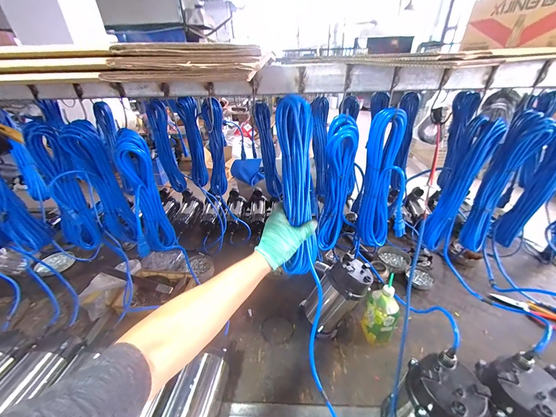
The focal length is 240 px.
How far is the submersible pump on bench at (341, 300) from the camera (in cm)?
76.2
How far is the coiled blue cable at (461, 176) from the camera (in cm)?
60.4
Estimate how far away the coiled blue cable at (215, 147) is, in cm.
92.8
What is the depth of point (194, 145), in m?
0.897
